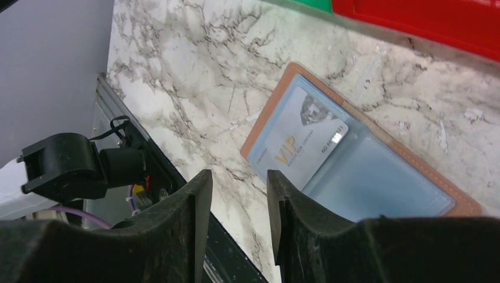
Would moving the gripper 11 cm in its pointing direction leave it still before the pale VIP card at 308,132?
no
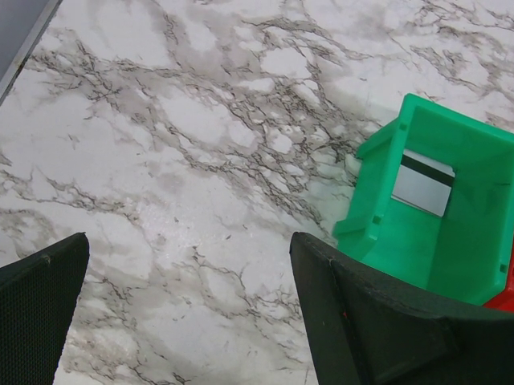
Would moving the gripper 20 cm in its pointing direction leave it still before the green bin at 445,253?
no
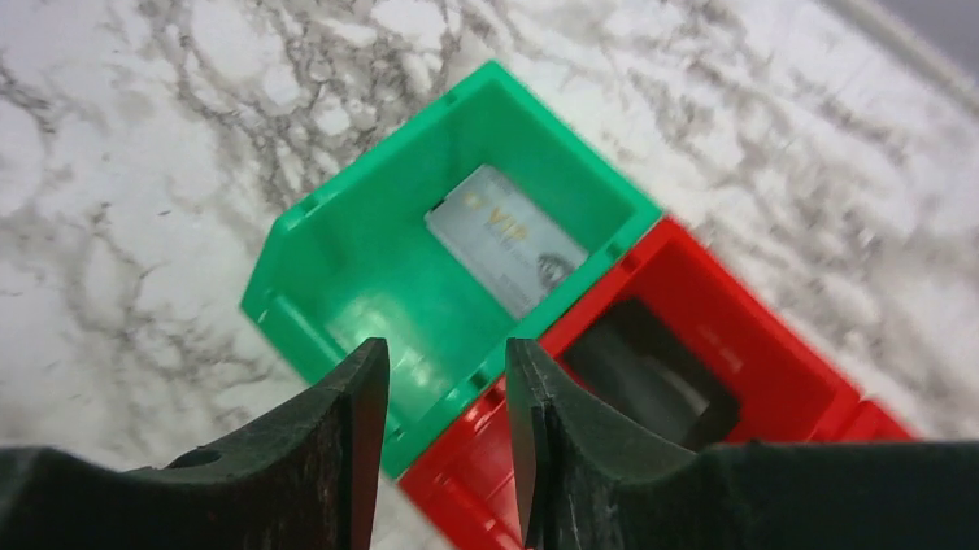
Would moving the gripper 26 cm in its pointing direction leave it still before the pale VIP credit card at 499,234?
no
